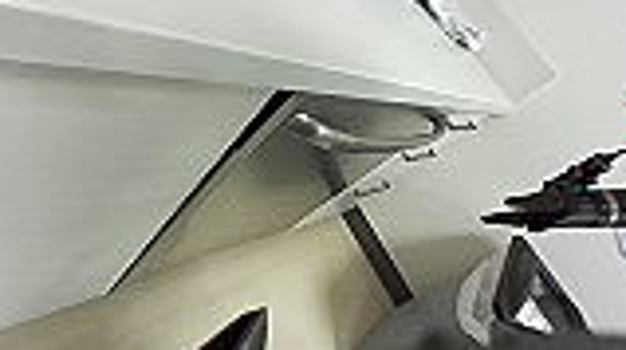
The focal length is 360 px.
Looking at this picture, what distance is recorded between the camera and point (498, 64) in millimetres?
1244

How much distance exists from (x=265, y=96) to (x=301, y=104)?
4.5cm

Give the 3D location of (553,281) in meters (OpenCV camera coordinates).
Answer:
(0.798, 0.354, 1.177)

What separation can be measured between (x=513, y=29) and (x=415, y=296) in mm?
1138

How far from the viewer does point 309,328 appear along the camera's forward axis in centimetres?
127.9

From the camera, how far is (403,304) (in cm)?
148.4

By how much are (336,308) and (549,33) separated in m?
1.244

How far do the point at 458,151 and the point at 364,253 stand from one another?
65.2 centimetres

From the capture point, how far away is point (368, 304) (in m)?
1.541

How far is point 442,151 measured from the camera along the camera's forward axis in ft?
4.701

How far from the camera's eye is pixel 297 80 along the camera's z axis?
0.370 meters

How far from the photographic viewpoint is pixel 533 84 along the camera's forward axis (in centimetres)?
119.9

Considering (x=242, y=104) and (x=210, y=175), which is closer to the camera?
(x=242, y=104)

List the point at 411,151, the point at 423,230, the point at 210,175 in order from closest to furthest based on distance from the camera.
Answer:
1. the point at 210,175
2. the point at 411,151
3. the point at 423,230

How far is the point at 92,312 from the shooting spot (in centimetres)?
89.9

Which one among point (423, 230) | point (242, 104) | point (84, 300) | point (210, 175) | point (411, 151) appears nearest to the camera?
point (242, 104)

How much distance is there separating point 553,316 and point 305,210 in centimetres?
82.1

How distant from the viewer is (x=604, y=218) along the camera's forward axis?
55.2cm

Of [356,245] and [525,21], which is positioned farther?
[356,245]

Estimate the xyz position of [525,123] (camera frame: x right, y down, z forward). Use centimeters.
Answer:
(75.5, -18.2, 125.6)

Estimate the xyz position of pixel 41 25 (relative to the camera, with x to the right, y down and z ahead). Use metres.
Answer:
(-0.149, -0.082, 0.198)

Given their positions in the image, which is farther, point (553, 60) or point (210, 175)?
point (553, 60)

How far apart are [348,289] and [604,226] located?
1.083 meters
